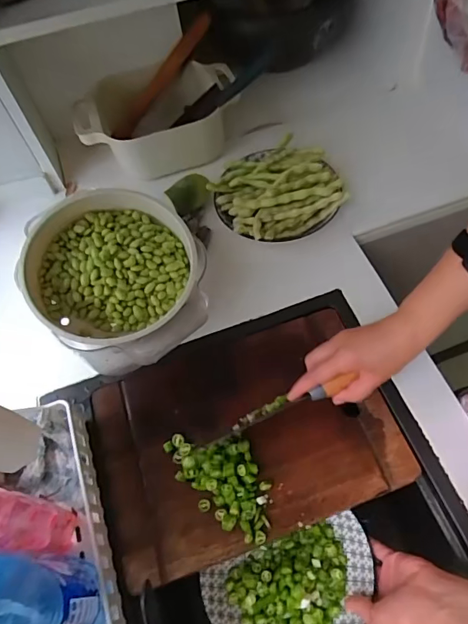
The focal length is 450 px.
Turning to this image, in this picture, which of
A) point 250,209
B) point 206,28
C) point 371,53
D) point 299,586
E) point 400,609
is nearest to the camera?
point 400,609

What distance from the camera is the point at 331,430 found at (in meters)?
0.57

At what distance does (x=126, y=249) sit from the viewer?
2.073 ft

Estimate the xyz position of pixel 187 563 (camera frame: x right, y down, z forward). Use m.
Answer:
(-0.052, 0.284, 0.504)

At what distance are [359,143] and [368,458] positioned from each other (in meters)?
0.73

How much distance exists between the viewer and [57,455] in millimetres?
568

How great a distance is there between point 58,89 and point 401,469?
2.924 ft

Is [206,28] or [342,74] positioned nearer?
[206,28]

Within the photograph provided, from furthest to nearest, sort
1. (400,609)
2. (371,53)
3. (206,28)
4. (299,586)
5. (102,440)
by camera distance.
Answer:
(371,53), (206,28), (102,440), (299,586), (400,609)

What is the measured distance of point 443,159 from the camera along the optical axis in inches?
41.94

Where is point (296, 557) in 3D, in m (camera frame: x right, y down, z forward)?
(0.077, 0.297, 0.532)

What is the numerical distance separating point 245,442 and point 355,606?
0.701 feet

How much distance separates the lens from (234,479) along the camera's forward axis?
0.53 metres

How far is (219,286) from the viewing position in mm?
858

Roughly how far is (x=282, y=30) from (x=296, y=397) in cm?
73.2

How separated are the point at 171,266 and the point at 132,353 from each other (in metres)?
0.15

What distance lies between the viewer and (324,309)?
2.158ft

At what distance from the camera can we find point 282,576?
51.9cm

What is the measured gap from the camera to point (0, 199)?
81.5 cm

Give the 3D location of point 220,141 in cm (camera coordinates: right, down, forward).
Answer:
(-2.3, -31.3, 84.2)

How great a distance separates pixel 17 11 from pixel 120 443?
0.61m

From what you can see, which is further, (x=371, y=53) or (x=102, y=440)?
(x=371, y=53)
